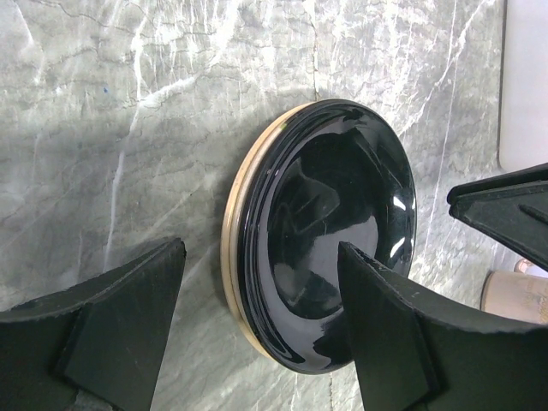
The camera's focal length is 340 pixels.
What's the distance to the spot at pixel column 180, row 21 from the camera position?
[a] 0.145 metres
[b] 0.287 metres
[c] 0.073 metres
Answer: [a]
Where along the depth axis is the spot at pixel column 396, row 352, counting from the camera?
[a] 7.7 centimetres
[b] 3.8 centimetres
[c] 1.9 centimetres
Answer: [a]
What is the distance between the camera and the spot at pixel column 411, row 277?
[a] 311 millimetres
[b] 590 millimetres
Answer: [a]
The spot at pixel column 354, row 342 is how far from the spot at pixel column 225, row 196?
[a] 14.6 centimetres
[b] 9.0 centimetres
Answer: [b]
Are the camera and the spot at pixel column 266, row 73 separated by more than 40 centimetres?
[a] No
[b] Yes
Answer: [a]
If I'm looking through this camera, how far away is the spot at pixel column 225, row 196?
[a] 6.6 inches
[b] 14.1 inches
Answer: [a]
